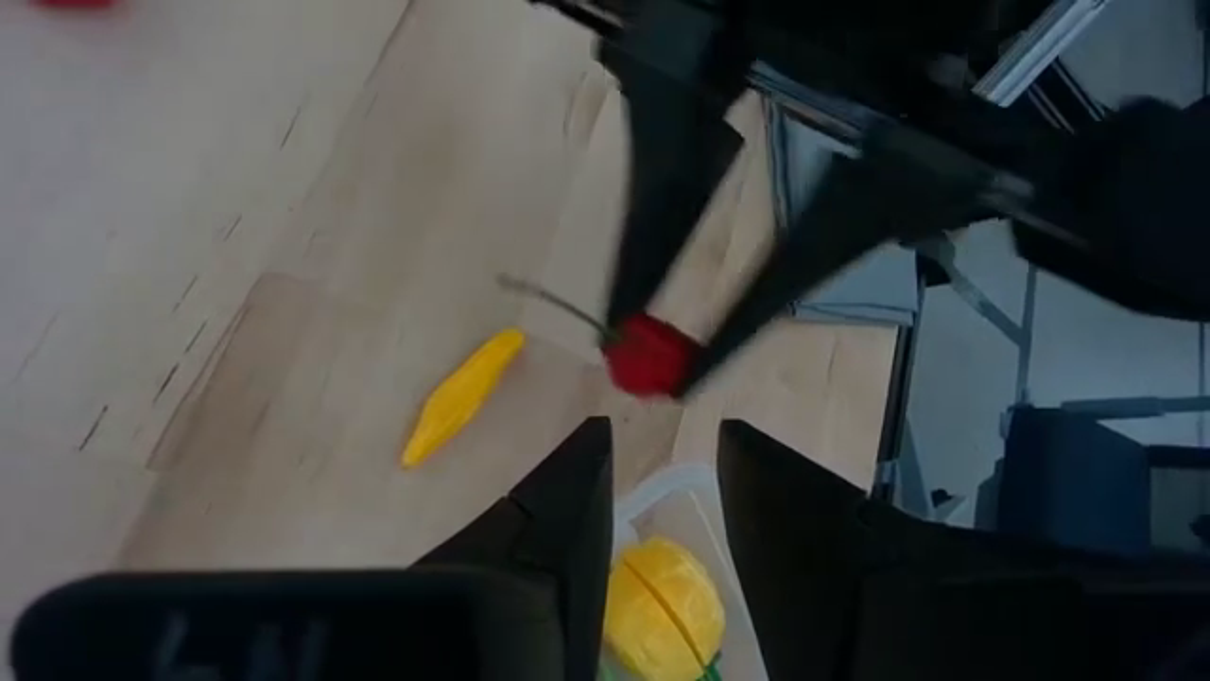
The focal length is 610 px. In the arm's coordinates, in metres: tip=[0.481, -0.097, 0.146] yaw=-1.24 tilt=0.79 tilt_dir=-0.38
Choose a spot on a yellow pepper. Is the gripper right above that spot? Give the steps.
Yellow pepper: pixel (456, 400)
Where the gripper would land: (424, 470)
Offset right in the picture ~ 0.007 m
Offset up in the picture ~ 0.025 m
Picture right, in the arm's axes = (cos(yaw), sin(yaw)) = (cos(-1.24), sin(-1.24)) = (0.325, -0.946)
Picture up, in the arm's axes = (-sin(yaw), cos(yaw)) = (0.946, 0.325)
Move = offset right * picture right + offset up * picture up = 0.007 * (0.325, -0.946) + 0.025 * (0.946, 0.325) = (0.026, 0.002) m
Goal = tip + move = (0.481, -0.097) + (0.026, 0.002) = (0.507, -0.095) m
Distance to move = sqrt(0.026**2 + 0.002**2) = 0.026 m
Lined up (within 0.02 m)? 0.026 >= 0.02, so no
